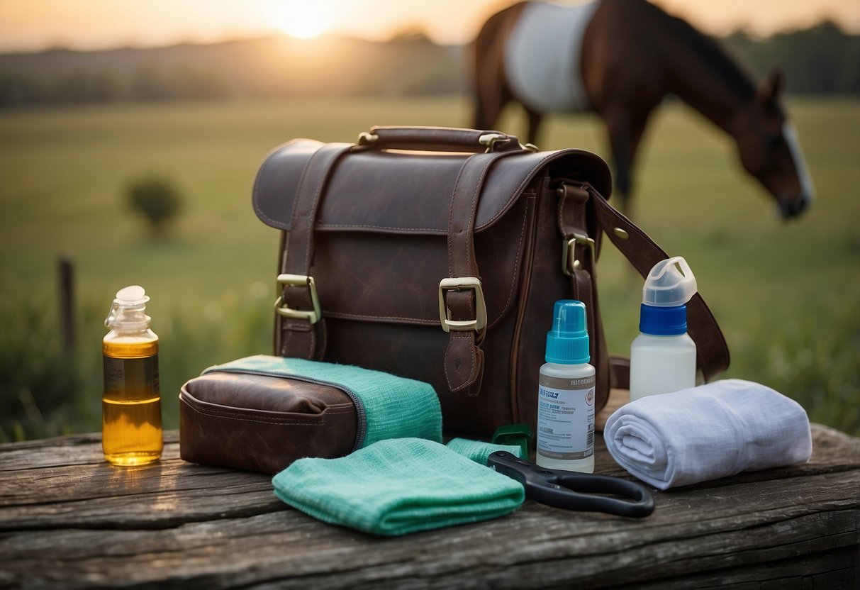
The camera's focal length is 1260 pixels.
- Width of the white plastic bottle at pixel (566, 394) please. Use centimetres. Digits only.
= 3.9
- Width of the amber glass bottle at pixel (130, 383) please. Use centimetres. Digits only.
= 3.8
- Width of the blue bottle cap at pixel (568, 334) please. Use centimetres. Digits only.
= 2.9
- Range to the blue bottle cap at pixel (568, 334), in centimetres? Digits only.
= 88.9
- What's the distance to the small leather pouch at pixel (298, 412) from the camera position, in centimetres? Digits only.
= 87.4
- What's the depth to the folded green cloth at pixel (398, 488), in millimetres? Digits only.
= 809
